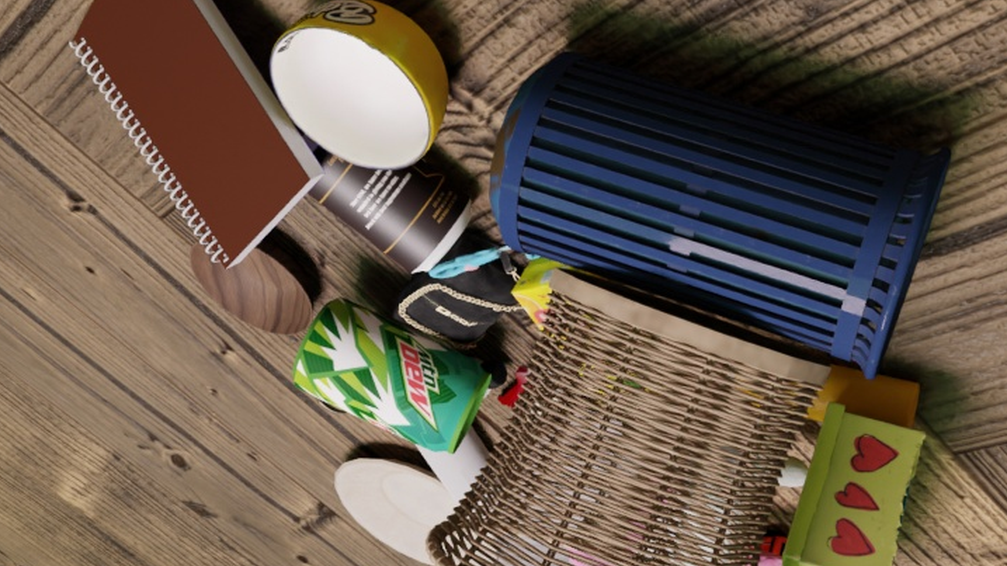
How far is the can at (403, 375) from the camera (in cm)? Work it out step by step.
Endpoints: (303, 337), (476, 416)
Real span ≈ 15.5 cm
Span in pixels = √((476 − 303)² + (416 − 337)²) = 190 px
Focal length ≈ 1290 px
Distance = focal length × real span / span in pixels = 1290 × 15.5 / 190 = 105.2 cm
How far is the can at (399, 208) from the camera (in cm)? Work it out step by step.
Endpoints: (328, 157), (447, 255)
Real span ≈ 11.2 cm
Span in pixels = √((447 − 328)² + (255 − 157)²) = 154 px
Distance = focal length × real span / span in pixels = 1290 × 11.2 / 154 = 93.8 cm
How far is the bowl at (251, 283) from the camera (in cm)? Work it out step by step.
Endpoints: (203, 289), (309, 290)
Real span ≈ 9.2 cm
Span in pixels = √((309 − 203)² + (290 − 289)²) = 106 px
Distance = focal length × real span / span in pixels = 1290 × 9.2 / 106 = 112.0 cm
